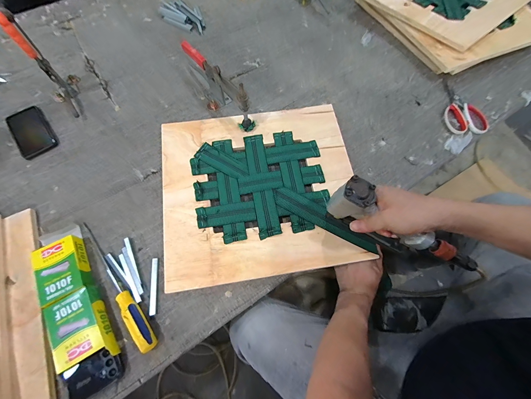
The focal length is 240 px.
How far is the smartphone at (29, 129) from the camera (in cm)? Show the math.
Edge pixels: (21, 110), (43, 153)
Real span parallel to the image plane ~ 12.3 cm
Apparent span = sqrt((43 - 21)**2 + (153 - 110)**2) = 48 px
Depth = focal length * real span / apparent span = 240 * 12.3 / 48 = 61.5 cm
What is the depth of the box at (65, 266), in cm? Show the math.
Edge pixels: (35, 280), (88, 256)
Real span parallel to the image plane ~ 11.0 cm
Apparent span = sqrt((88 - 35)**2 + (280 - 256)**2) = 58 px
Depth = focal length * real span / apparent span = 240 * 11.0 / 58 = 45.5 cm
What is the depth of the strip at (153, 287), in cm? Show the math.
Edge pixels: (156, 257), (152, 316)
Real span parallel to the image plane ~ 11.3 cm
Apparent span = sqrt((156 - 152)**2 + (316 - 257)**2) = 59 px
Depth = focal length * real span / apparent span = 240 * 11.3 / 59 = 46.0 cm
